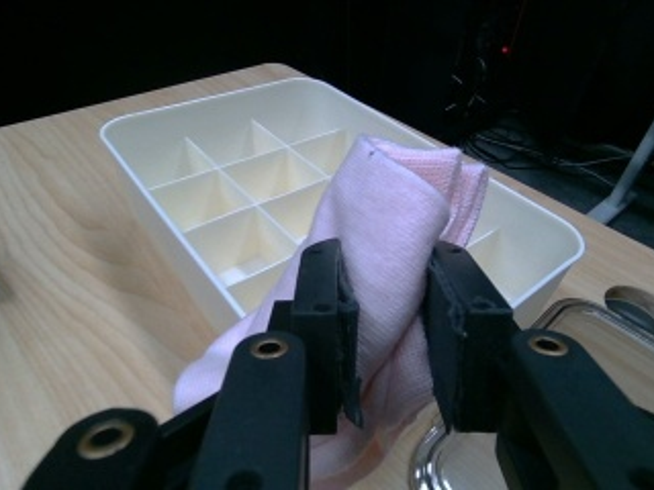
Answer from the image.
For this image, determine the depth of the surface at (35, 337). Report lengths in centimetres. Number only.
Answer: 28.1
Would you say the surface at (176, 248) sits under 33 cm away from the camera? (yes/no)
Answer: Yes
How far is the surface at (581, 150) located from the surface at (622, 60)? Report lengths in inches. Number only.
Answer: 14.2
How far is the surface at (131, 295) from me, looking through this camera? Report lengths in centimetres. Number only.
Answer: 31.0
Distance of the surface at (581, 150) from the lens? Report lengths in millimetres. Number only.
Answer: 1776
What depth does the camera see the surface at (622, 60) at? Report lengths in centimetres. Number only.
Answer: 154.0
